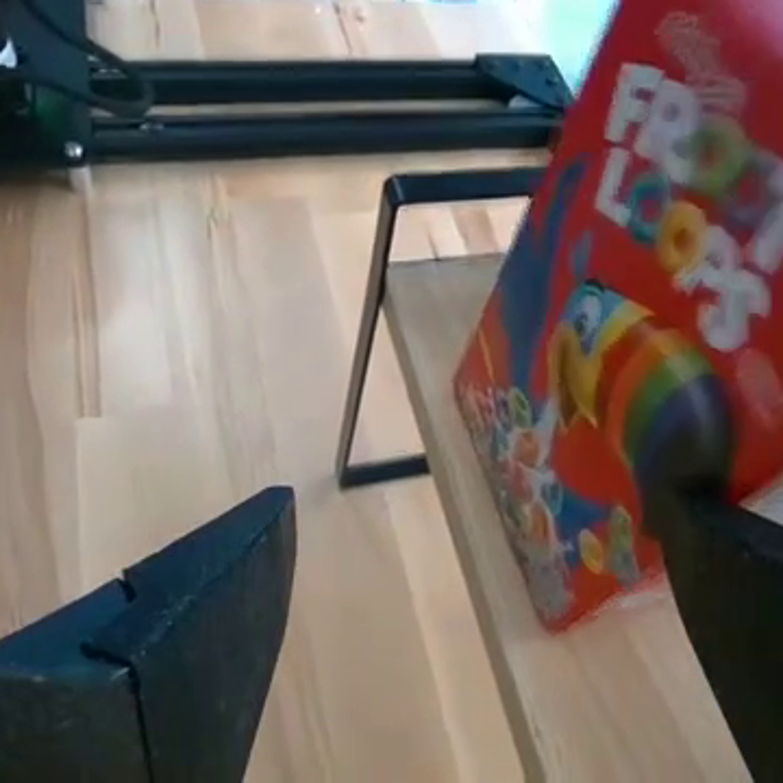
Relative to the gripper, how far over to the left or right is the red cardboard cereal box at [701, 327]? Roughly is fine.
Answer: 3 centimetres right, more or less.
